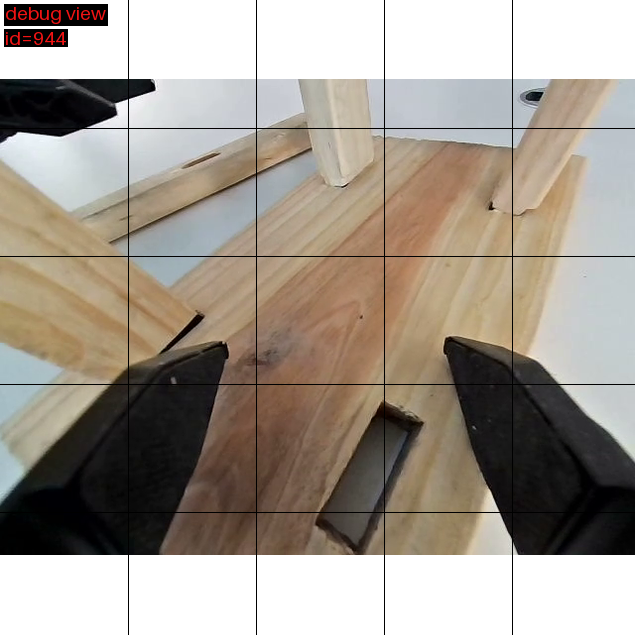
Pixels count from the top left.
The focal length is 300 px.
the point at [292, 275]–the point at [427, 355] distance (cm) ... 6.9
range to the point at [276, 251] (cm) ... 15.3
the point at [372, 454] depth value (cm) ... 8.6
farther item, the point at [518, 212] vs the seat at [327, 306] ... point at [518, 212]
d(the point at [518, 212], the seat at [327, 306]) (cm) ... 10.5
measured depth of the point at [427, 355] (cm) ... 10.3
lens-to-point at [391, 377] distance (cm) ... 9.8
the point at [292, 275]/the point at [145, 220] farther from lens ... point at [145, 220]
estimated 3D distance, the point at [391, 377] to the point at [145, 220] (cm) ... 22.1
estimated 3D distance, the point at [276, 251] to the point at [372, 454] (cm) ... 10.8
